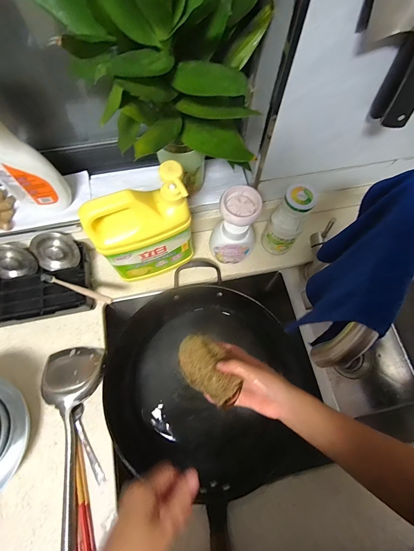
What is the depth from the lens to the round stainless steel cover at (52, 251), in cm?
51.2
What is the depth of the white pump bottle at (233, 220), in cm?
48.7
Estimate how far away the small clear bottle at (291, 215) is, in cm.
49.8
